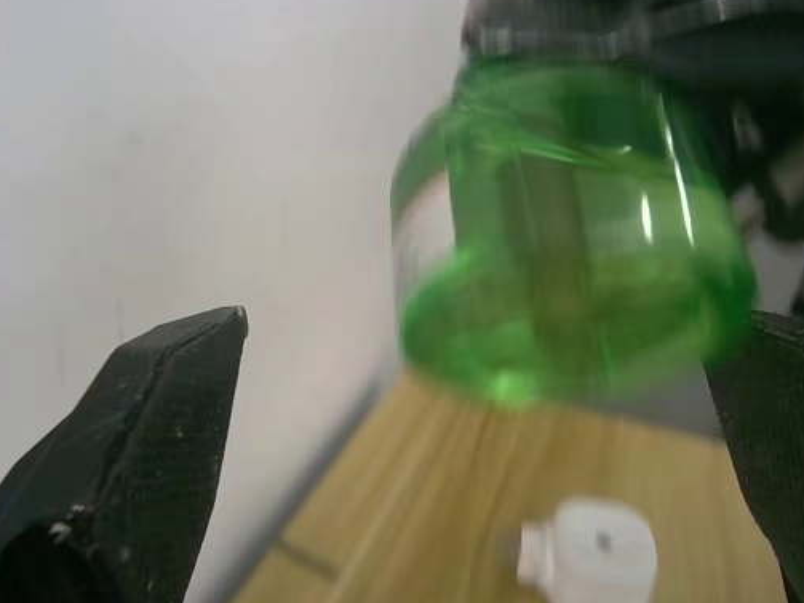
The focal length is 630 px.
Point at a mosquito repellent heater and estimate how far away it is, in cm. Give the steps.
Position in the image: (587, 568)
Opposite edges: (522, 552), (656, 577)
Span in pixels = √((656 - 522)² + (577 - 552)²) = 136 px
Real span ≈ 7.6 cm
Distance from the camera = focal length × real span / span in pixels = 630 × 7.6 / 136 = 35.2 cm
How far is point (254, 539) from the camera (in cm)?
35.6
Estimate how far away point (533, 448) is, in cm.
48.3
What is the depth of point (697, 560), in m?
0.384
